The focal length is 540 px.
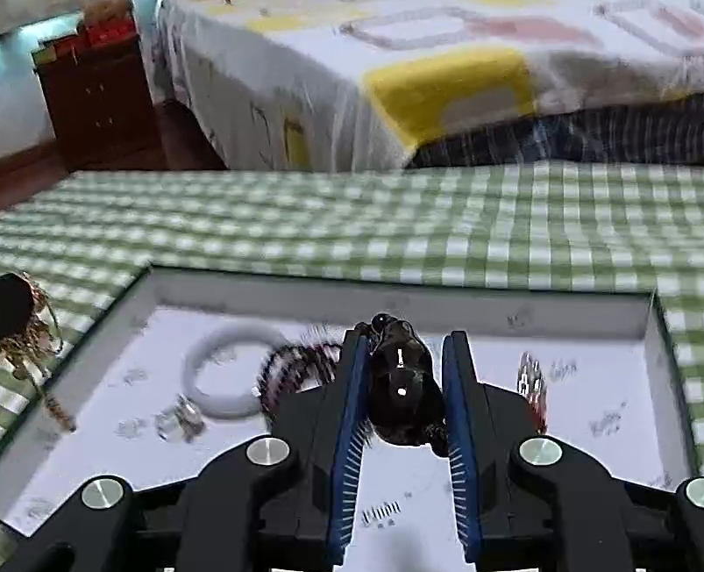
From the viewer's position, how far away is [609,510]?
0.065 meters

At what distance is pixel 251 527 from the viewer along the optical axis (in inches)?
2.70

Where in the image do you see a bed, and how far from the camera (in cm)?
(477, 53), 59.2 cm

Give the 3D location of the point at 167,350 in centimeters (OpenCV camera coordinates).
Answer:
(-12.1, 4.4, 33.9)

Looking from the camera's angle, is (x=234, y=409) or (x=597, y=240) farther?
(x=597, y=240)

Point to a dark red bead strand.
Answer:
(297, 361)

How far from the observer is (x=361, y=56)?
0.620 m

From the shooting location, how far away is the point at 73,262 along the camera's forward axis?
17.71 inches

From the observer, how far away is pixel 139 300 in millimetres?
357

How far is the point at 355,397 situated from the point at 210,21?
53.04 inches

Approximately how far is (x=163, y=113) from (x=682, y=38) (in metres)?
2.148

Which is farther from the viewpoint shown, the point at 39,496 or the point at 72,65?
the point at 72,65

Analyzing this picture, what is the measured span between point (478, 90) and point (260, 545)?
1.954 feet

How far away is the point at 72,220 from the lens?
0.521 m

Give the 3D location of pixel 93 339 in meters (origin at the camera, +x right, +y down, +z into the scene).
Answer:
(-0.164, 0.037, 0.315)

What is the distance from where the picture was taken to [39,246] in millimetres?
482

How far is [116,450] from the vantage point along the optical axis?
0.275 m

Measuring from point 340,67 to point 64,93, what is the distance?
179.0 centimetres

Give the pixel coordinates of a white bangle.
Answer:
(223, 374)

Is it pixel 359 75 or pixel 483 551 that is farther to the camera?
pixel 359 75

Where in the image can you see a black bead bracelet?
(402, 387)
